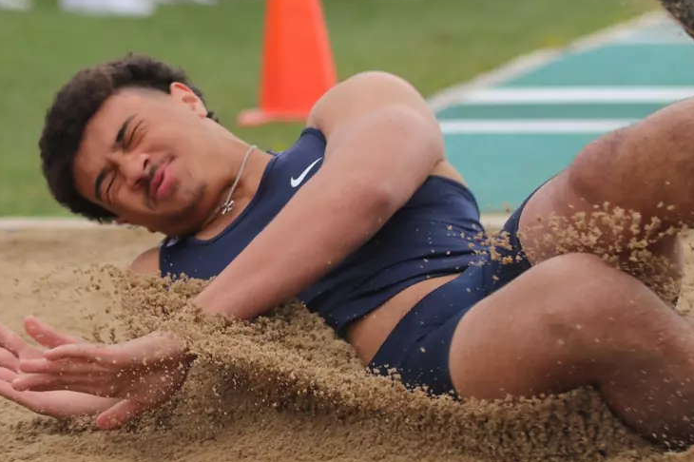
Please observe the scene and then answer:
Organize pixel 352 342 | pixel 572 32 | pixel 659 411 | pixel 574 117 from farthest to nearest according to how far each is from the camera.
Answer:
pixel 572 32 → pixel 574 117 → pixel 352 342 → pixel 659 411

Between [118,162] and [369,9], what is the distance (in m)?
14.2

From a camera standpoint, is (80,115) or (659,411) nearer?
(659,411)

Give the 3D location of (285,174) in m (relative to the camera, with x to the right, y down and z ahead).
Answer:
(-0.14, -0.13, 6.06)

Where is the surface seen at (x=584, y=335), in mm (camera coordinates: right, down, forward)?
(404, 177, 4642)

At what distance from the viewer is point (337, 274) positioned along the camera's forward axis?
5673 millimetres

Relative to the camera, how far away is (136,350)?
16.7 ft

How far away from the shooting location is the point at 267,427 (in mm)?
5516

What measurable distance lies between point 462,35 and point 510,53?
4.52 ft

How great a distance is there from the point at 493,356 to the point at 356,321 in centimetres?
74

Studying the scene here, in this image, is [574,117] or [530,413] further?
[574,117]

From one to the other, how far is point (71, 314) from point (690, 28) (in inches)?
128

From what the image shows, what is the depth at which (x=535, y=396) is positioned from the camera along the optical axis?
16.3ft

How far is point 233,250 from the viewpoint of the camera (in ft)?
19.2

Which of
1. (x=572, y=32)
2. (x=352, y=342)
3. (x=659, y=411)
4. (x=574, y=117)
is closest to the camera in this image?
(x=659, y=411)

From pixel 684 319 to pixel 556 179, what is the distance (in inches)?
20.7

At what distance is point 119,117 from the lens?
601 centimetres

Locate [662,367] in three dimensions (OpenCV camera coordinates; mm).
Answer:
(539, 233, 4661)

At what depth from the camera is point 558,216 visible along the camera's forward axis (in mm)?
5067

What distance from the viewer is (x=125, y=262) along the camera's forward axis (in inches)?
326

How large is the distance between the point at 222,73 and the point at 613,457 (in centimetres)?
1022

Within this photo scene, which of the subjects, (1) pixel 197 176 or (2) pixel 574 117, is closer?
(1) pixel 197 176

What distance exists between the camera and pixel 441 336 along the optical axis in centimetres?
517
